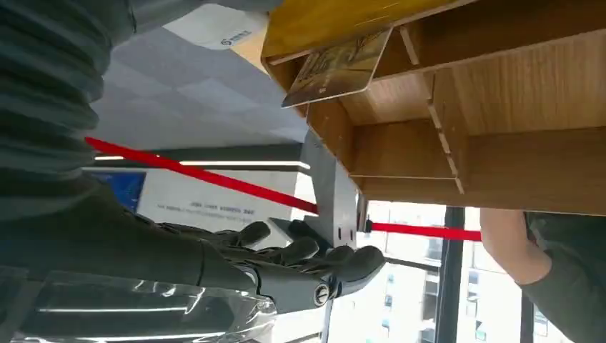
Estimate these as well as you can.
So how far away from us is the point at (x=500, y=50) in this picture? 14.7cm or so.
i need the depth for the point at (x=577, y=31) Around 13.0cm.
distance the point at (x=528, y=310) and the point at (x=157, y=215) Somewhere around 436.0cm.
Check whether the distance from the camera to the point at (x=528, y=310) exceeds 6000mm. No
